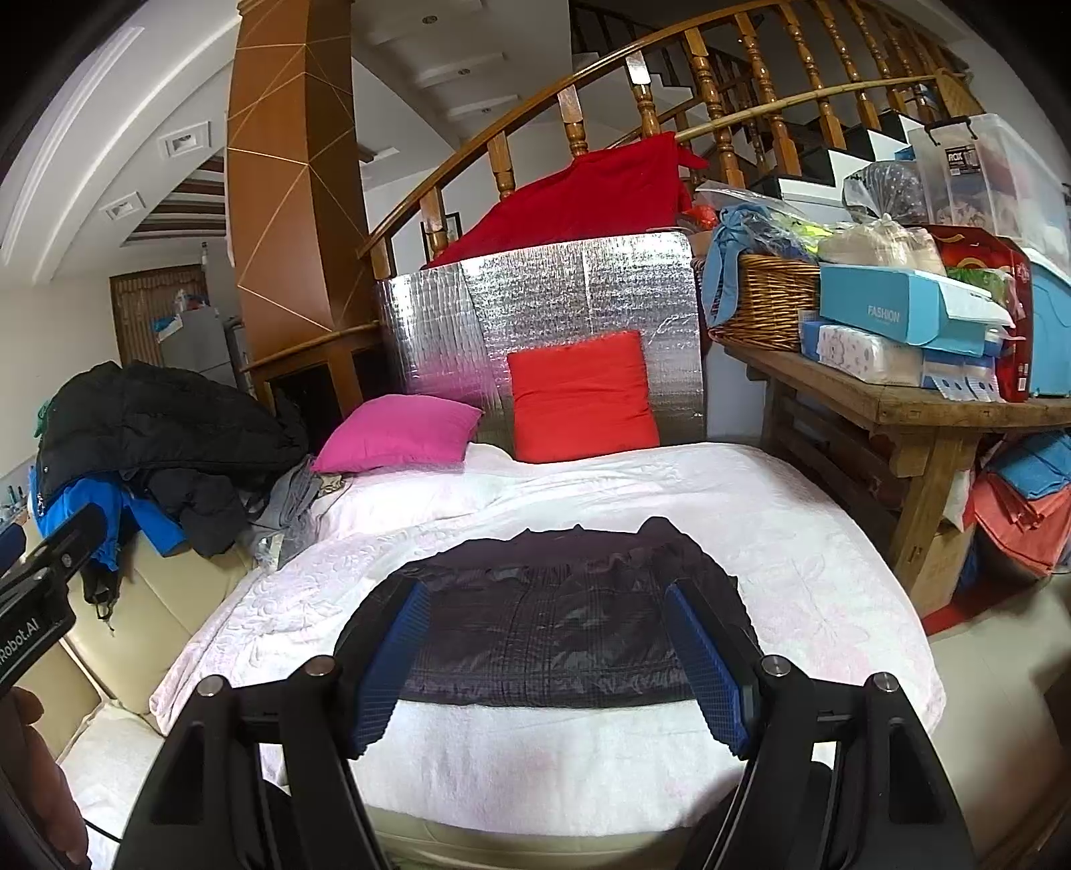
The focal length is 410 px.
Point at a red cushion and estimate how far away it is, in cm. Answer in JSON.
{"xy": [578, 397], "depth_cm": 112.8}
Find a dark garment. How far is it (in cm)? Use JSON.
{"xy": [537, 618], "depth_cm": 44.6}
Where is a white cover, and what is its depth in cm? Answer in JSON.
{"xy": [823, 599], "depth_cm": 45.3}
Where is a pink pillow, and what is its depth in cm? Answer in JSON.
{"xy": [388, 430], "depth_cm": 91.6}
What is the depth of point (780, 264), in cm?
65.5
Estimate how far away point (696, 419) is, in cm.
124.7
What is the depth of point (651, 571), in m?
0.505
